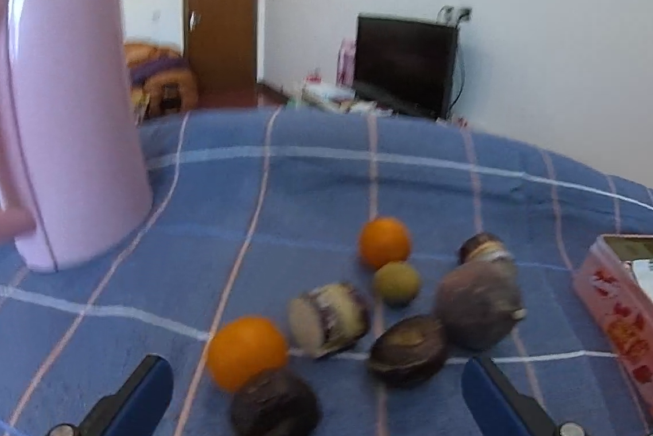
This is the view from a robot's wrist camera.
**Question:** Estimate depth: the small green fruit.
**Answer:** The camera is 200 millimeters from the small green fruit.

**Question:** Depth reading at the tall pink kettle?
**Answer:** It's 158 millimeters away.

**Question:** Find the true width of the small green fruit.
**Answer:** I'd estimate 27 millimeters.

